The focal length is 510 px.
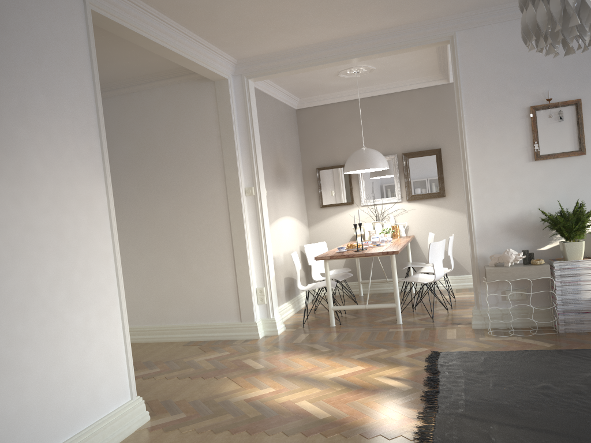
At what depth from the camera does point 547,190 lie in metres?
4.41

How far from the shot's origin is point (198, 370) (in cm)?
427

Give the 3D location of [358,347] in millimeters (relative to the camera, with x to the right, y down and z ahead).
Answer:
(542, 1022, 4433)

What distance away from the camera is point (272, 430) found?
115 inches

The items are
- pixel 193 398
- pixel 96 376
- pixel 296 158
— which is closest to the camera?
pixel 96 376

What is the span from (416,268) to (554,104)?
3044 mm

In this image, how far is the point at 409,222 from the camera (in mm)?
6862

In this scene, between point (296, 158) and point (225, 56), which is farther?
point (296, 158)

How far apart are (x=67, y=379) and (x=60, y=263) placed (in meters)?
0.61

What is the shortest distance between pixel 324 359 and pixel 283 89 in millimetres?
3634

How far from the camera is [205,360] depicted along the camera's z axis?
4.54m

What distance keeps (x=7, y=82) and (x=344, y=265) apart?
5.25 meters

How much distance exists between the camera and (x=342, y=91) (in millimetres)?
6915

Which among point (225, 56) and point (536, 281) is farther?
point (225, 56)

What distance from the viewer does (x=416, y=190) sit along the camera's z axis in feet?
22.3

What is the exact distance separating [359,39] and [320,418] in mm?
3388

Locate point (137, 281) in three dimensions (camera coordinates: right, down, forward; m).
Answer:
(-1.72, 0.56, 5.55)

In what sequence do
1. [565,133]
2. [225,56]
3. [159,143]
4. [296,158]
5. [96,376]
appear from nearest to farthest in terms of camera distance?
1. [96,376]
2. [565,133]
3. [225,56]
4. [159,143]
5. [296,158]

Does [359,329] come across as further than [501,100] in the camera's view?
Yes

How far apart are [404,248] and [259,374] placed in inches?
138

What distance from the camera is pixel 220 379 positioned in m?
3.96

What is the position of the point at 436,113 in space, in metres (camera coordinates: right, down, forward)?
(1.84, -1.52, 6.67)

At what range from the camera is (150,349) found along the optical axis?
17.0ft
